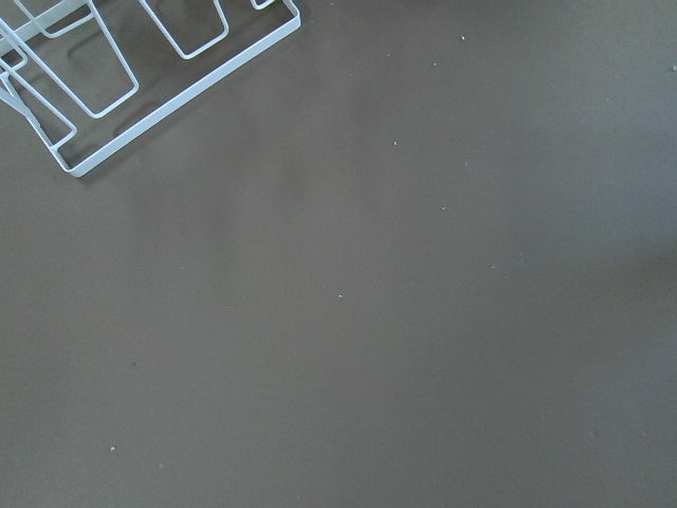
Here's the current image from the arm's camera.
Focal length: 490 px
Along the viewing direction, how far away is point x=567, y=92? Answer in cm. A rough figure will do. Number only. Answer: 41
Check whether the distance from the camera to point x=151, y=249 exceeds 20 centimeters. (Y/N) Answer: Y.
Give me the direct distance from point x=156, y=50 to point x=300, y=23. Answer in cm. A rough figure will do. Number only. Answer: 12
